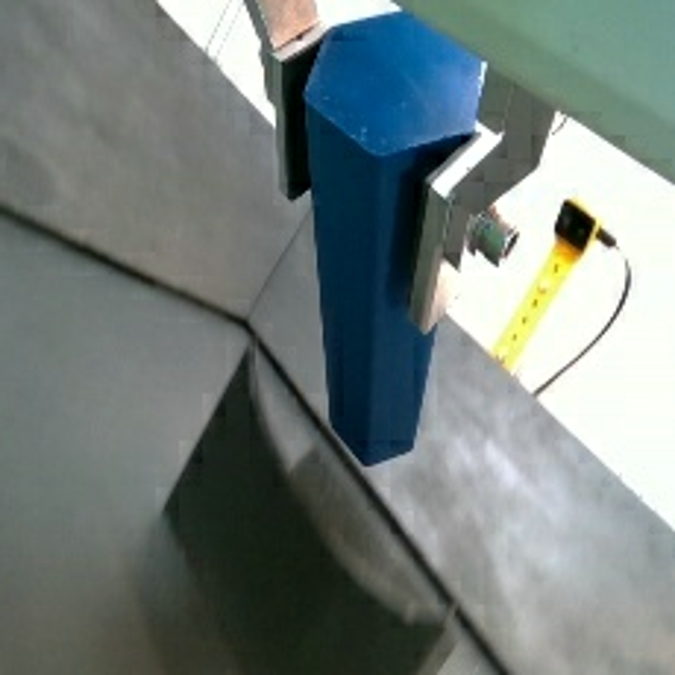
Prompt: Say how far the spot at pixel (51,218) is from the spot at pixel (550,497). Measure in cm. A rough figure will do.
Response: 45

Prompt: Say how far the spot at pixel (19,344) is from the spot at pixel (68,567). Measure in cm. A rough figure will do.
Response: 11

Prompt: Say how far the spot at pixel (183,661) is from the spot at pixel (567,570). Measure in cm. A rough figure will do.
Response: 33

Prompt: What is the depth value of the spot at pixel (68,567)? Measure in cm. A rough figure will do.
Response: 17

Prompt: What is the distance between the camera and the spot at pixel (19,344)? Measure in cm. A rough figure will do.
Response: 23

